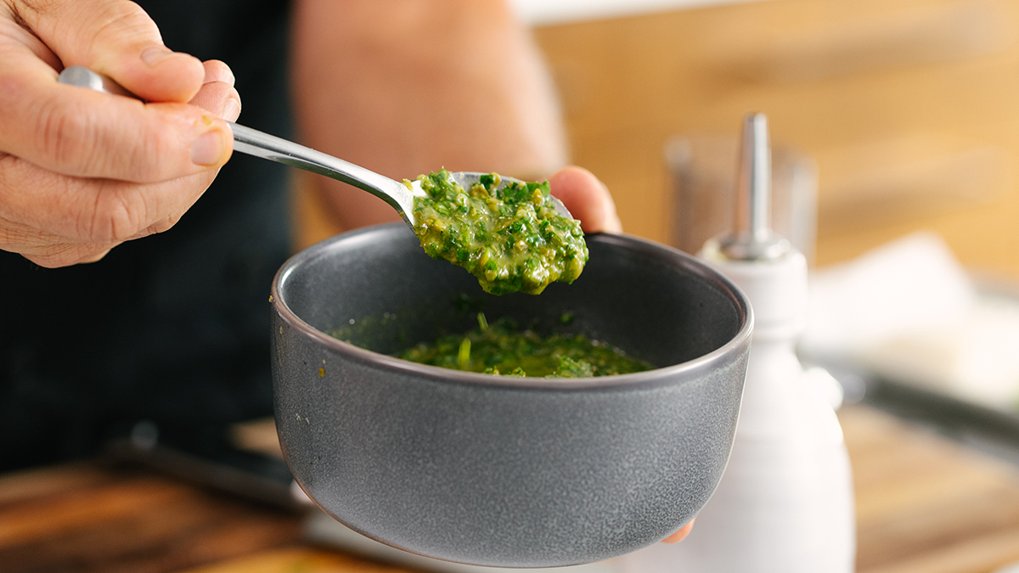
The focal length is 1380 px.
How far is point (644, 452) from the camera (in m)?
0.393
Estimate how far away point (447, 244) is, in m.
0.474
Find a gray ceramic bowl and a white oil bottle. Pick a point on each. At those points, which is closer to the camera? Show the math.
Gray ceramic bowl: at (503, 424), depth ≈ 38.2 cm
White oil bottle: at (776, 420), depth ≈ 48.5 cm
Comparison: 38.2 < 48.5
Closer: gray ceramic bowl
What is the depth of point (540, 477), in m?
0.388
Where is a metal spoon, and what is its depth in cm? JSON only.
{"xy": [302, 155], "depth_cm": 43.6}
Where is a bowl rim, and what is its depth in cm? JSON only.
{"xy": [521, 381], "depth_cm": 38.0}
